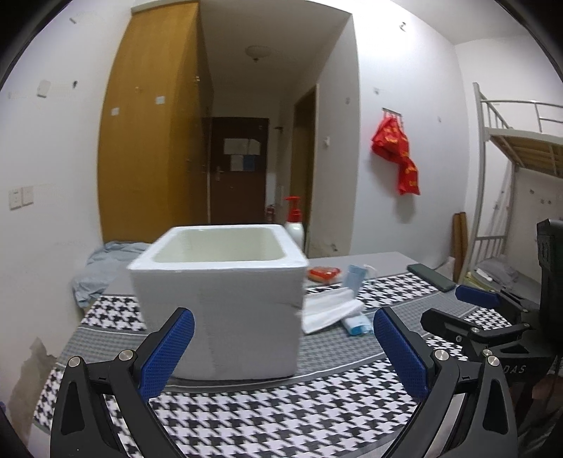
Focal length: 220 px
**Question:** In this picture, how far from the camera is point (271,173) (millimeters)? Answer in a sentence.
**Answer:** The picture puts point (271,173) at a depth of 3759 millimeters.

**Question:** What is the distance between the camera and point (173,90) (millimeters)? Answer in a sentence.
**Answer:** Along the camera's viewing axis, point (173,90) is 1000 millimeters out.

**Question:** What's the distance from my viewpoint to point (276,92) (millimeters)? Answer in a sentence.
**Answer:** Along the camera's viewing axis, point (276,92) is 3173 millimeters out.

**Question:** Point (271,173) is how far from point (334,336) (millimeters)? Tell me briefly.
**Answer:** Straight-line distance, point (334,336) to point (271,173): 3735 millimeters.

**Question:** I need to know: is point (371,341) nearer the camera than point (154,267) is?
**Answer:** no

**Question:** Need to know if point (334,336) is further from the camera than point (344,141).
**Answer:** no

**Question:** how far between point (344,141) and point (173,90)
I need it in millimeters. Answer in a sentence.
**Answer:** As the crow flies, point (344,141) to point (173,90) is 1295 millimeters.

